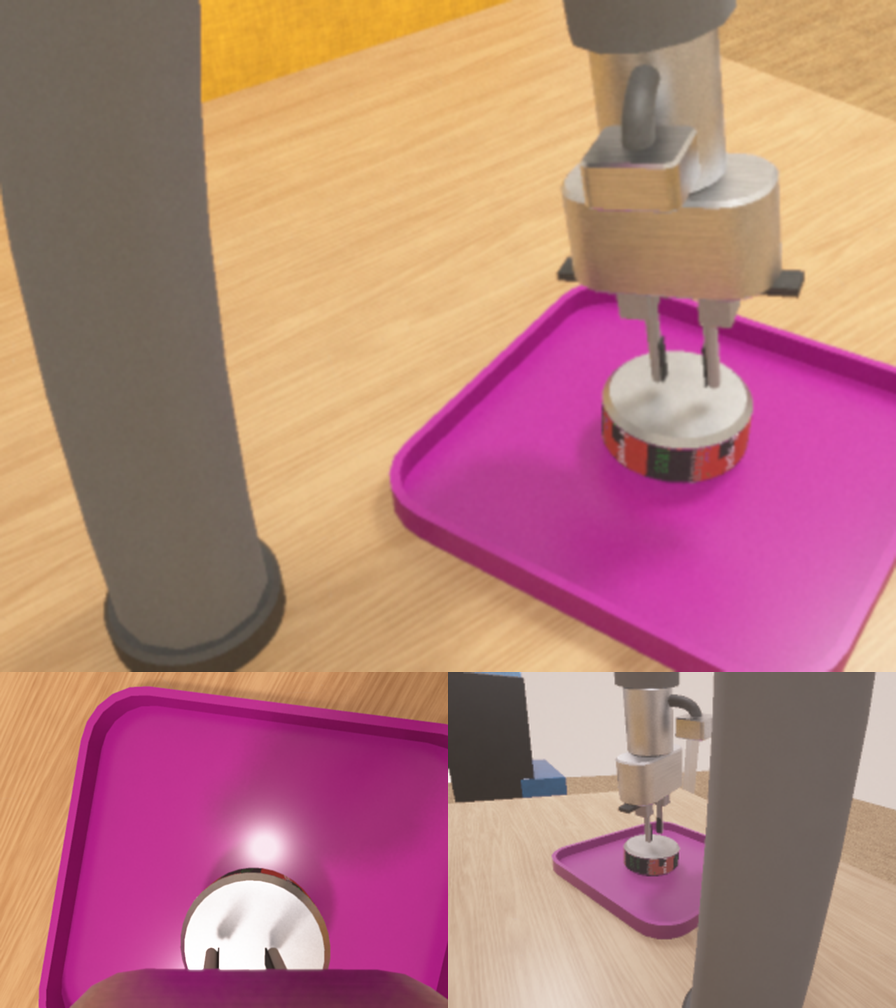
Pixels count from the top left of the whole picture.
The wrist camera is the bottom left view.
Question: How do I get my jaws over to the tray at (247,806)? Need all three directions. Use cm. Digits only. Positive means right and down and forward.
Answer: (0.6, -8.2, 4.5)

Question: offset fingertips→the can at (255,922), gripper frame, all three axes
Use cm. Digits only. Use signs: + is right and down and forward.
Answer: (0.8, -1.4, 0.9)

